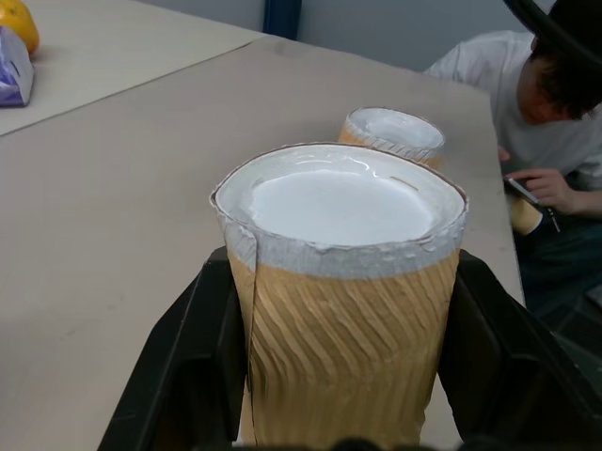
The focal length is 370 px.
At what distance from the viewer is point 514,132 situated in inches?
35.10

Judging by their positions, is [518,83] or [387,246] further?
[518,83]

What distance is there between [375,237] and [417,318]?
0.053 ft

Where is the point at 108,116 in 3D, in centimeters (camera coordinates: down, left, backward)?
(-9.9, 17.2, -32.9)

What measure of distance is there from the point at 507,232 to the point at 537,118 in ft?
2.336

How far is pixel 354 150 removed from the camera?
0.315 ft

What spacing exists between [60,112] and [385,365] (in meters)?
0.362

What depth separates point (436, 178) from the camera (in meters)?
0.085

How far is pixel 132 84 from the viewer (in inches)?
15.46

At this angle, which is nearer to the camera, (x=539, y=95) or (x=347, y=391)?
(x=347, y=391)

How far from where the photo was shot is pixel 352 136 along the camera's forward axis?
19.4 centimetres

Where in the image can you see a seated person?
(527, 123)

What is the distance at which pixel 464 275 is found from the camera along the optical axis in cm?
7.4

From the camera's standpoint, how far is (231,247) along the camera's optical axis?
0.068m

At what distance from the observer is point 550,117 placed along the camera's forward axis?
0.805 m

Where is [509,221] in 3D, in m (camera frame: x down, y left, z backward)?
(-0.004, -0.171, -0.301)

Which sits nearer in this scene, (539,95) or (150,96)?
(150,96)
